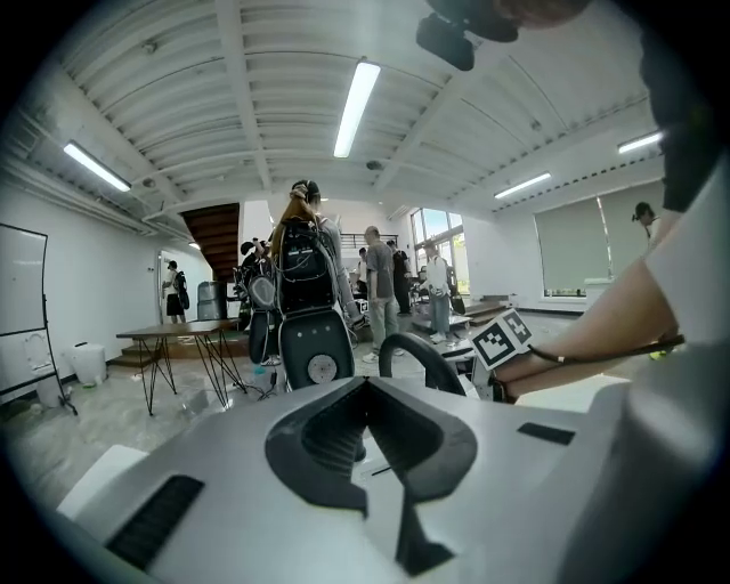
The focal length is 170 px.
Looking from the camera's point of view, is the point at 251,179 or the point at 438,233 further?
the point at 438,233

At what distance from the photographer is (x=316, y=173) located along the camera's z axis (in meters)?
2.54

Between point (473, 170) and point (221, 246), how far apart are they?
18.001 feet

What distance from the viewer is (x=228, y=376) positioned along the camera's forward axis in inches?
66.23

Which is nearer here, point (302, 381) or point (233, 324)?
point (302, 381)

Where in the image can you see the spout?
[424,353]

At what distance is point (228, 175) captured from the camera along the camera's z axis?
202.7 cm

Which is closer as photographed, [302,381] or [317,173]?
[302,381]

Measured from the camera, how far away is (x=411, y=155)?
2189 mm

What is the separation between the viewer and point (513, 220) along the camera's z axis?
12.024 ft

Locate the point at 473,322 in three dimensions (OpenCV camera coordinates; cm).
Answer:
(225.9, 59.1, 316.3)

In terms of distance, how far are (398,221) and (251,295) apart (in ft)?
19.26

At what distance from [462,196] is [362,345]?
3.78 m

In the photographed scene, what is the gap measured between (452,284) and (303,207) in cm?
242.6

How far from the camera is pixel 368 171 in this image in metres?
2.60

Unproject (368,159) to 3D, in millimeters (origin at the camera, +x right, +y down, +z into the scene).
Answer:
(81, -2028, 2213)

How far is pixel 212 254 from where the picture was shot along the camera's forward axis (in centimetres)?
339.6

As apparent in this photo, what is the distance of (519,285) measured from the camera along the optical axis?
3808 mm
